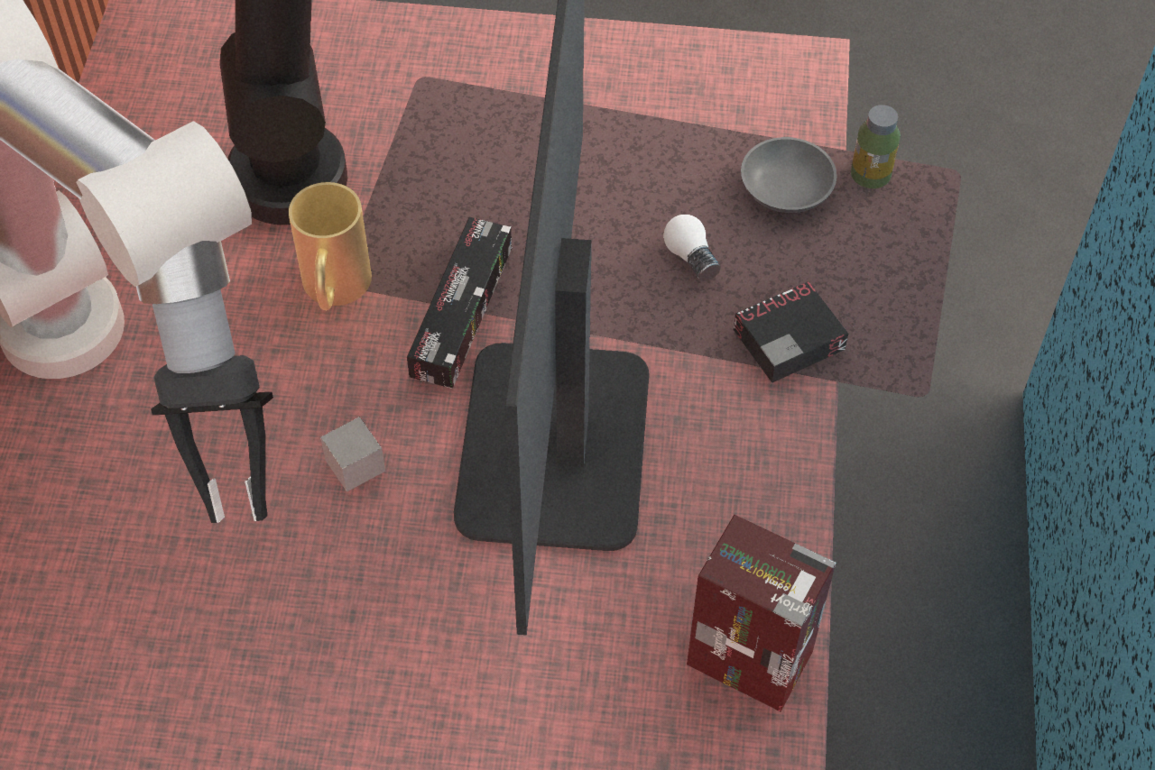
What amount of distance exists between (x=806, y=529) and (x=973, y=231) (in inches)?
46.98

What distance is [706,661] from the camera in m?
1.535

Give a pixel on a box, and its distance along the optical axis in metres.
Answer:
(758,611), 1.417 metres

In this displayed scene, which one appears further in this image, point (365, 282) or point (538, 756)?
point (365, 282)

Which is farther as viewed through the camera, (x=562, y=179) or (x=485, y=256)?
(x=485, y=256)

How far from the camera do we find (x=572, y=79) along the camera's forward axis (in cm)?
148.8

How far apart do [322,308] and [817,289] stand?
495 millimetres

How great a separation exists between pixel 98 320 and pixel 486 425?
0.393 meters

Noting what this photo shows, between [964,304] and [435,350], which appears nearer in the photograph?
[435,350]

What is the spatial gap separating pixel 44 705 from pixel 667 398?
2.082 ft

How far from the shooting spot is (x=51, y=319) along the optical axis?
168.8cm

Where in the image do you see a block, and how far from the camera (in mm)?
(353, 453), 1633 mm

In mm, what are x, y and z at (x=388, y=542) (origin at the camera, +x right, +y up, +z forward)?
(-173, -144, 1628)

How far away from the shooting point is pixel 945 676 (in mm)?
2288

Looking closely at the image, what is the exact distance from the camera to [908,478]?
245.6cm

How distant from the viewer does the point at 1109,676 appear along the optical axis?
1.907 m

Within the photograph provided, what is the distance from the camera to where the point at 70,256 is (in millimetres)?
1637

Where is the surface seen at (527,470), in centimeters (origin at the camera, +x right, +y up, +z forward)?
(-3.6, -6.2, 128.8)

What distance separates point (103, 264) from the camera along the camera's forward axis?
1.660m
